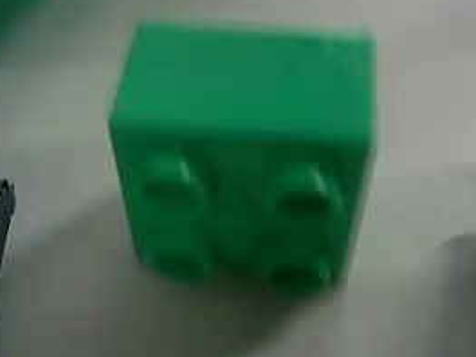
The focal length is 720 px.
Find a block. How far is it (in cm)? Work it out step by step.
Position in the image: (244, 152)
Endpoints: (114, 152), (370, 167)
Size in pixels = sqrt((370 - 114)^2 + (167 - 152)^2) = 256 px
Real size ≈ 3.3 cm
Depth = focal length * real size / size in pixels = 720 * 3.3 / 256 = 9.3 cm
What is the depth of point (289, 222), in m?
0.097
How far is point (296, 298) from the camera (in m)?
0.111
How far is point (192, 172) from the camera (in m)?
0.094
